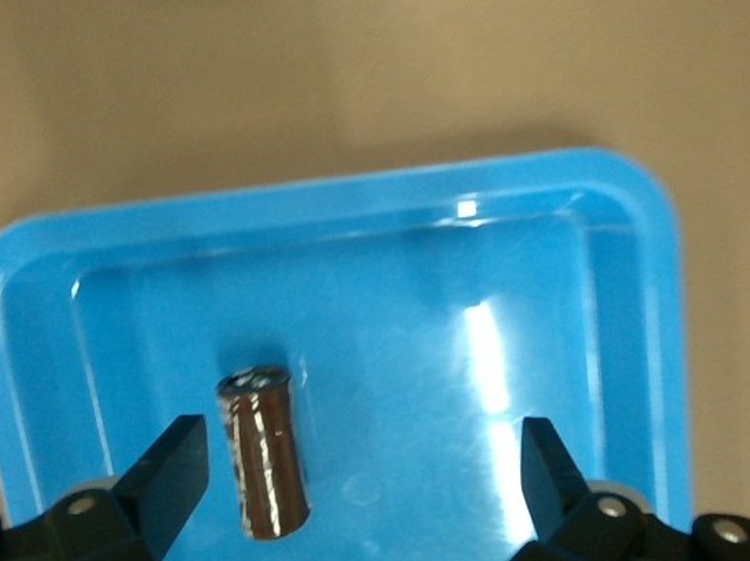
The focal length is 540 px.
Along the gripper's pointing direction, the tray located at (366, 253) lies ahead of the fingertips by 6.2 cm.
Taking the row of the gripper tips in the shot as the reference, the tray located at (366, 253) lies above it.
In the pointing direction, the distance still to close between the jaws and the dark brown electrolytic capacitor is 3.7 cm.
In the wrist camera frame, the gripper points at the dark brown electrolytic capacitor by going down.
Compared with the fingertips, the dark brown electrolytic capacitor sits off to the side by 4.1 cm left.
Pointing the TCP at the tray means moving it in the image up.
